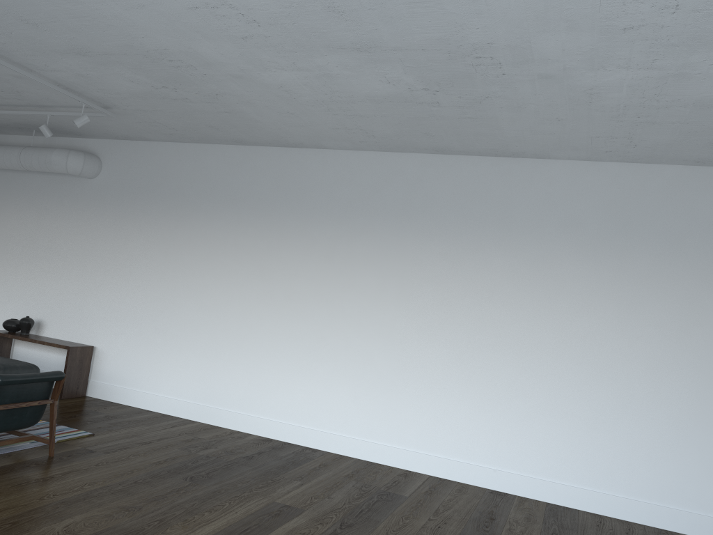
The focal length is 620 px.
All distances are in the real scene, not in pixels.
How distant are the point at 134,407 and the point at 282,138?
3604mm

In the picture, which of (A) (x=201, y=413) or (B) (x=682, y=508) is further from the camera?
(A) (x=201, y=413)

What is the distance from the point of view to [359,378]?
645cm

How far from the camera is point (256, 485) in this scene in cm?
503

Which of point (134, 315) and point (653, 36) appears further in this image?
point (134, 315)

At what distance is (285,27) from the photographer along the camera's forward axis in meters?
3.88

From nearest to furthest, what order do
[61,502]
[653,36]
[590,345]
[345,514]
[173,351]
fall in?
[653,36] → [61,502] → [345,514] → [590,345] → [173,351]

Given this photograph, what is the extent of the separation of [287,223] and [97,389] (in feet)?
10.4

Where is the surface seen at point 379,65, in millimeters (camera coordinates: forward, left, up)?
(4283, -157, 1398)

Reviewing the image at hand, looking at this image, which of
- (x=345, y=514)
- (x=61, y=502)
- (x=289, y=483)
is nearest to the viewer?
(x=61, y=502)

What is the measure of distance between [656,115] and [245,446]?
4.72 meters

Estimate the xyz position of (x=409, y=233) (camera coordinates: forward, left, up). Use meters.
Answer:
(6.42, -0.55, 0.36)

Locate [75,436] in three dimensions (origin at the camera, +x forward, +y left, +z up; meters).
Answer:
(5.69, 2.59, -1.56)

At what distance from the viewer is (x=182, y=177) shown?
24.5 ft

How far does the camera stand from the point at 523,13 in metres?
3.30

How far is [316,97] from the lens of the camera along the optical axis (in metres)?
5.15

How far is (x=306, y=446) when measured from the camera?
6549 mm

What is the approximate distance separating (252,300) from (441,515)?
3.19 metres

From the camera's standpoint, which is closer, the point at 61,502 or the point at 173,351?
the point at 61,502

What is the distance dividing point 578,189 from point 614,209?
37 cm

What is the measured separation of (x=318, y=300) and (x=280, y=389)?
3.47 ft

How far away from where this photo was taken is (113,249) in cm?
770

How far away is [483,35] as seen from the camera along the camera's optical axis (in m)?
3.61
